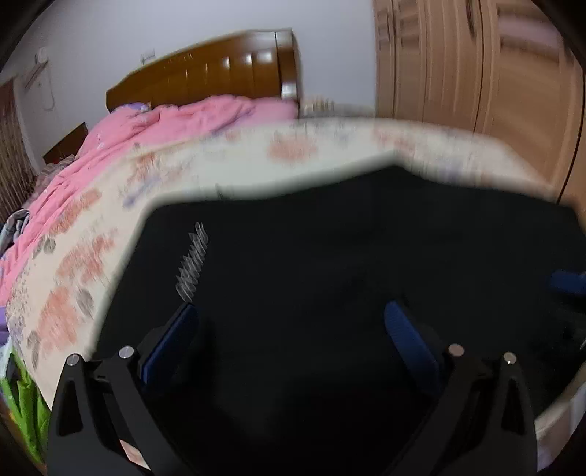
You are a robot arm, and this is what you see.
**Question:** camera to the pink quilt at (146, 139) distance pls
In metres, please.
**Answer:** 0.804

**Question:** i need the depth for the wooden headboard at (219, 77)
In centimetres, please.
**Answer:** 126.8

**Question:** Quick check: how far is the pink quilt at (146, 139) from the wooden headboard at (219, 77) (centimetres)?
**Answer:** 87.6

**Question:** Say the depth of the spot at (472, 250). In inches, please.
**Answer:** 6.0

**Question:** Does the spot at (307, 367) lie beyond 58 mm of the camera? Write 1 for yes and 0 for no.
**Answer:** 1

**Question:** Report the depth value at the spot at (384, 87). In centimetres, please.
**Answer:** 122.2

